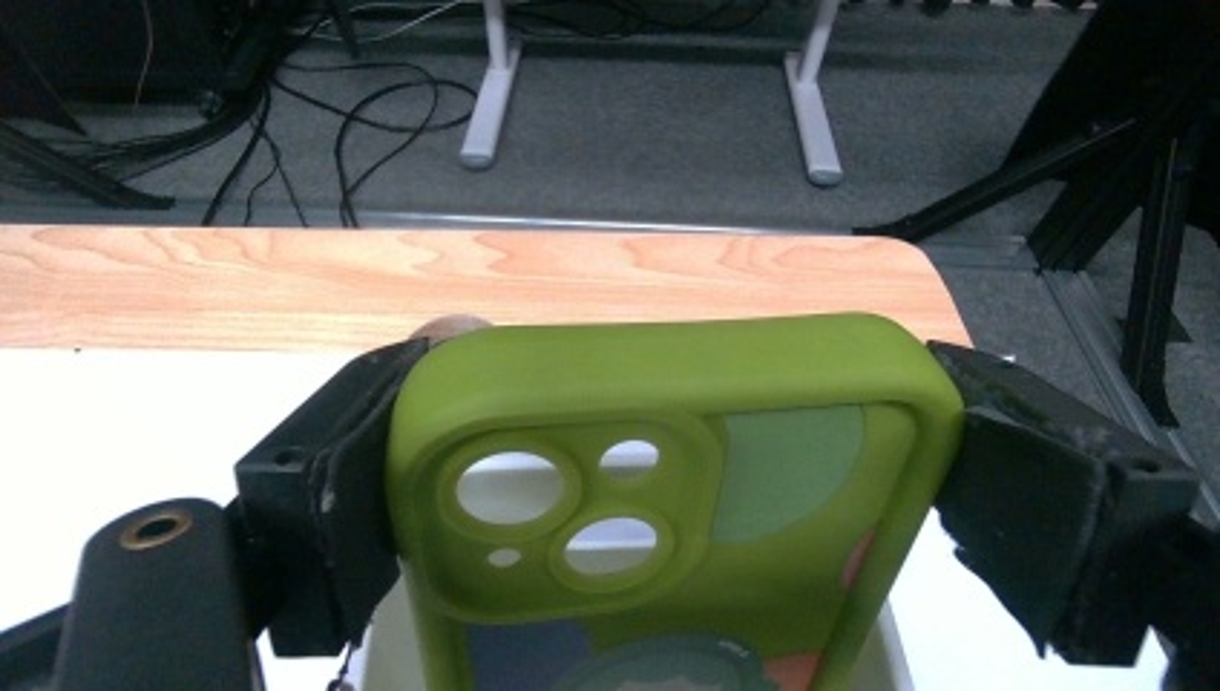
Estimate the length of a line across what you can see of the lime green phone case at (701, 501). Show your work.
Physical size ≈ 7.0 cm
Edge pixels: (389, 504), (930, 500)
Apparent size = √((930 − 389)² + (504 − 500)²) = 541 px
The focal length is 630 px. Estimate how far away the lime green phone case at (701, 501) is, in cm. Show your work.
Depth = focal length × physical size / apparent size = 630 × 7.0 / 541 = 8.2 cm
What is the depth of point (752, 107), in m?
1.546
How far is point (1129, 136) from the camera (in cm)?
100.0
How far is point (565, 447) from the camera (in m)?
0.074
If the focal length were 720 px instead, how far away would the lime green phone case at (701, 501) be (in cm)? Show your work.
Depth = focal length × physical size / apparent size = 720 × 7.0 / 541 = 9.3 cm
